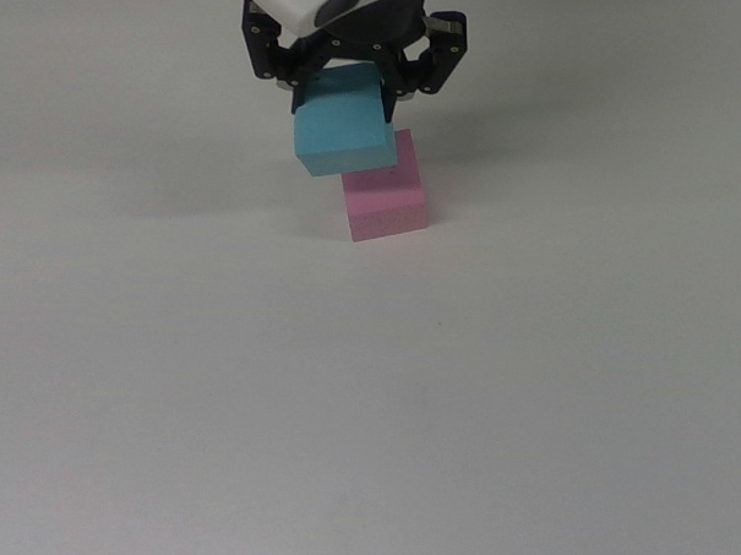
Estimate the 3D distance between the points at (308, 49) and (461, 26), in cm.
9.8
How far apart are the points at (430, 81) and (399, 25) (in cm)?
8.9
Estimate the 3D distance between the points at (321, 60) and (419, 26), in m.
0.066
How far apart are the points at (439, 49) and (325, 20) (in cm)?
13.8
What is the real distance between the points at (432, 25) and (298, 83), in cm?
10.1
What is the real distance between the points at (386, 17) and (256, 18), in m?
0.092
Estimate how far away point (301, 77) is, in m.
0.703
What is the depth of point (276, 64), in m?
0.699
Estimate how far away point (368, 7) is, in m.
0.601
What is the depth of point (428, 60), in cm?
72.2
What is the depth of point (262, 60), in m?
0.686
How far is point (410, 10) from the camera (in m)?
0.622
